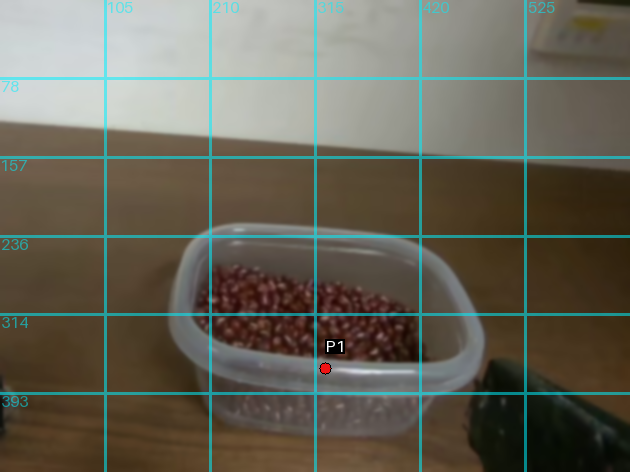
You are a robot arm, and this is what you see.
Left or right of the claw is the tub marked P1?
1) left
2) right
2
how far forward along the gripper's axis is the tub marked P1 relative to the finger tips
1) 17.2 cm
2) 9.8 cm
2
